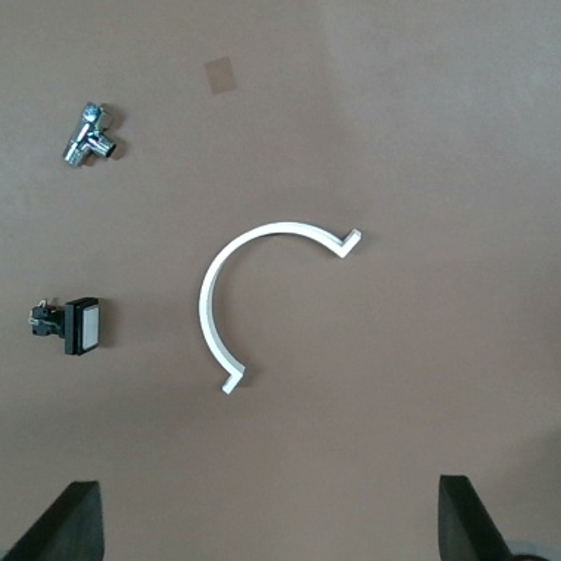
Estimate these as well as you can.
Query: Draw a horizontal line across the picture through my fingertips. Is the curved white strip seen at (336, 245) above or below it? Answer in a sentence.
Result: The curved white strip seen at (336, 245) appears above the fingertips in the picture.
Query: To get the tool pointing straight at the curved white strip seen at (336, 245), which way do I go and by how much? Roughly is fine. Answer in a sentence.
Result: The gripper is lined up with the curved white strip seen at (336, 245) once it moves 34 mm to the right and 57 mm up.
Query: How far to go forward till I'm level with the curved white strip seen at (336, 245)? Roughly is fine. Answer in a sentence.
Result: The gripper's remaining advance to be level with the curved white strip seen at (336, 245) is 367 mm.
